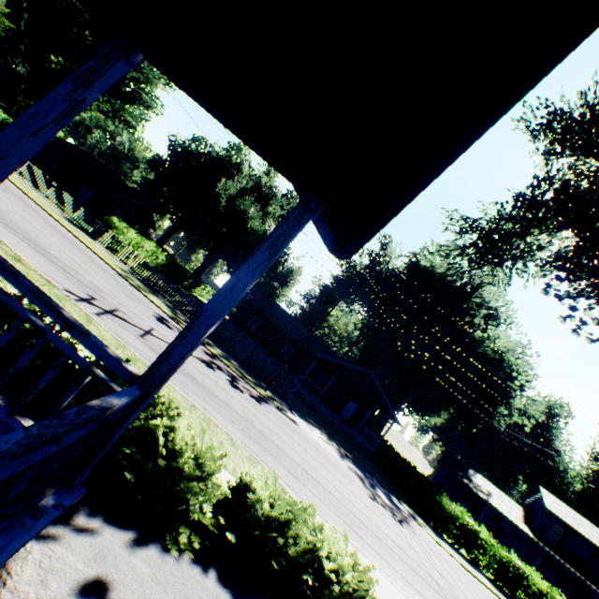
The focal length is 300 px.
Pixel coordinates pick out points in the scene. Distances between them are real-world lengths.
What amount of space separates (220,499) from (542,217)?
1624cm

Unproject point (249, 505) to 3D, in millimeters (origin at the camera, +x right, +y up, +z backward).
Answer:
(-875, -3607, -5234)

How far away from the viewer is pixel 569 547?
101ft

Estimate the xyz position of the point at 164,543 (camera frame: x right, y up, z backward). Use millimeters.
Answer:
(-1873, -3377, -4148)

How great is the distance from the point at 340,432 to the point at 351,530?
20.0 meters

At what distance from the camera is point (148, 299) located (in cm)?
1755

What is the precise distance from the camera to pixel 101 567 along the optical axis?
3.30 m

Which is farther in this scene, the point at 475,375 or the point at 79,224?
the point at 475,375

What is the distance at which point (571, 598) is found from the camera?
29.2m

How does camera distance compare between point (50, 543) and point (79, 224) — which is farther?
point (79, 224)

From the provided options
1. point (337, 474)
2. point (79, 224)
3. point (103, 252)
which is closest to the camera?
point (337, 474)

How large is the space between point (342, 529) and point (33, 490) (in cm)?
960

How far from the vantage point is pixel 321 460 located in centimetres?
1457

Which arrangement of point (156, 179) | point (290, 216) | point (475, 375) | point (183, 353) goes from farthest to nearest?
point (156, 179) > point (475, 375) > point (290, 216) > point (183, 353)

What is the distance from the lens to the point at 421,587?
32.3 ft

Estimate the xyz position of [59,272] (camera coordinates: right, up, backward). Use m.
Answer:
(-8.35, 0.93, -10.42)

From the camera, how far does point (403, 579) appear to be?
9250 millimetres

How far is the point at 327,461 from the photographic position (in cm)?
1526

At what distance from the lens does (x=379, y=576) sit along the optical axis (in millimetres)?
8172

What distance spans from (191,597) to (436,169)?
5.37 meters

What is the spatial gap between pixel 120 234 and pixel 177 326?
10332mm

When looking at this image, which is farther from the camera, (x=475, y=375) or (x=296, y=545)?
(x=475, y=375)

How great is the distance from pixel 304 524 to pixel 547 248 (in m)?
17.5
